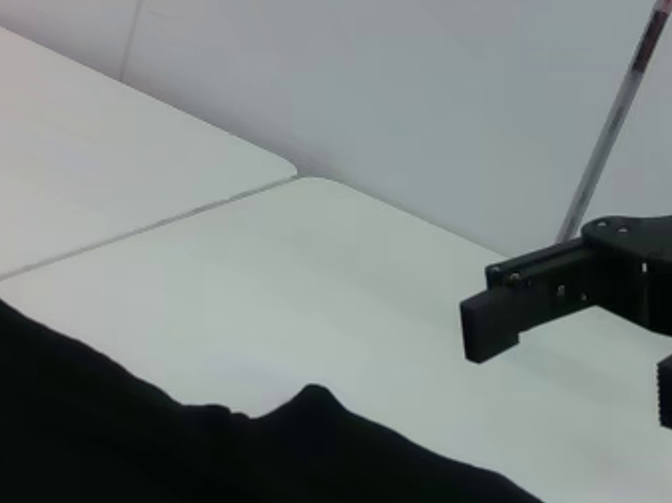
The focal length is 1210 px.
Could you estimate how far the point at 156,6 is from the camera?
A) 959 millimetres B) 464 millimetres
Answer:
A
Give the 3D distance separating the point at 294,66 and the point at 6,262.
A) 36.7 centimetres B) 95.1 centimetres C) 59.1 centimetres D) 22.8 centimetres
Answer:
A
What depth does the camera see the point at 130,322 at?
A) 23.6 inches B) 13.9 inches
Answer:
A
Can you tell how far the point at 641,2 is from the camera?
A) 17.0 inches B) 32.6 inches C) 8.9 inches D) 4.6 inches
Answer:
B
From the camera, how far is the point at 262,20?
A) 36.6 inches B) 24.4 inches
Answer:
A
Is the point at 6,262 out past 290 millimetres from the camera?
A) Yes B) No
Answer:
A
